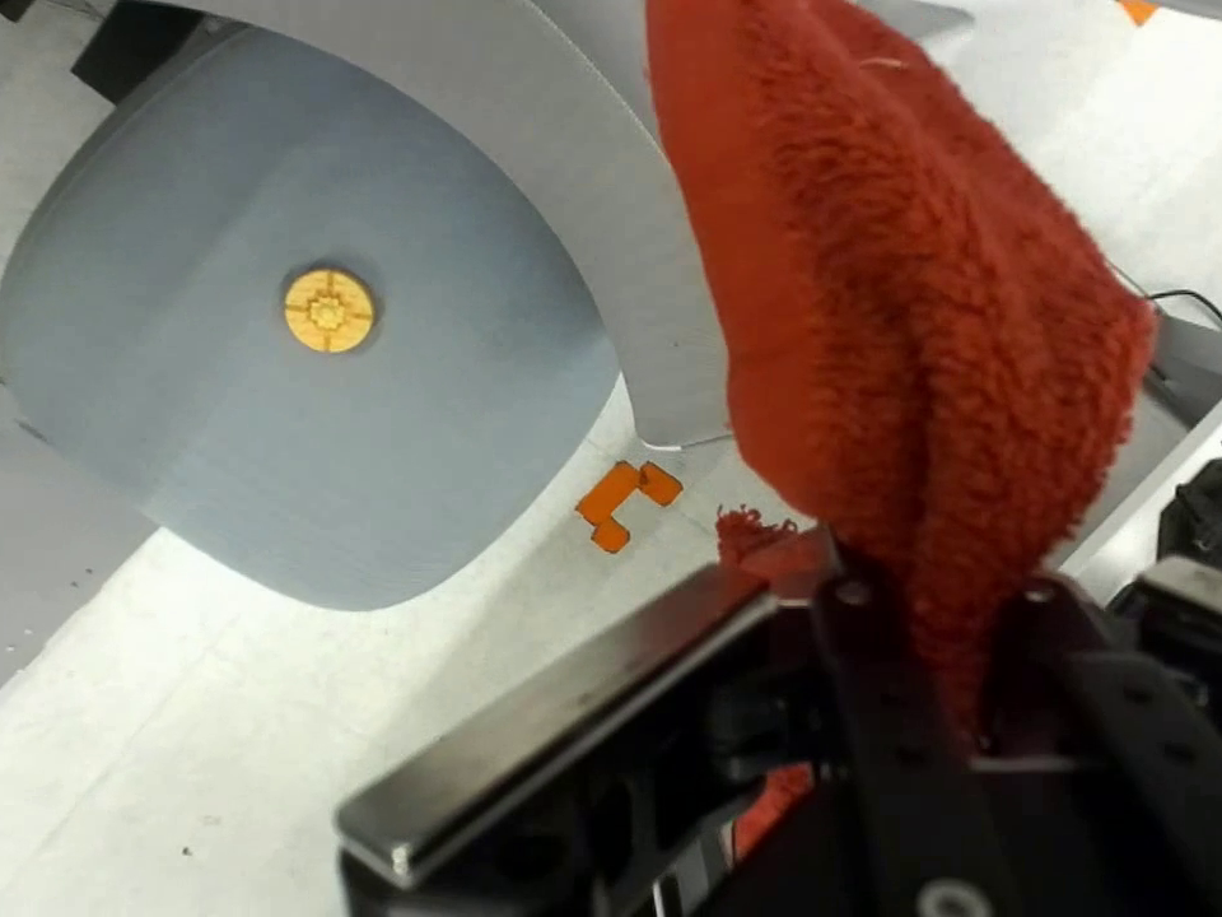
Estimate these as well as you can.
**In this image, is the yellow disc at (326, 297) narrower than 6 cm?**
no

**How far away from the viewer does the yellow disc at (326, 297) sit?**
0.796 m

